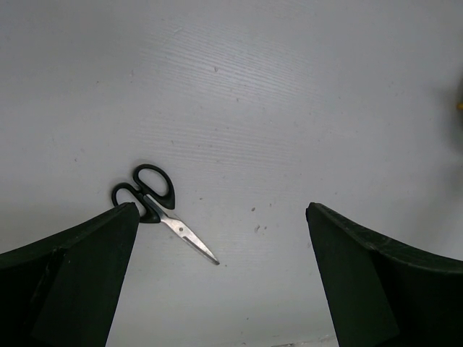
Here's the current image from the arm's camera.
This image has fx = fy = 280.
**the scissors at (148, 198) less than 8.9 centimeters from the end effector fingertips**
nope

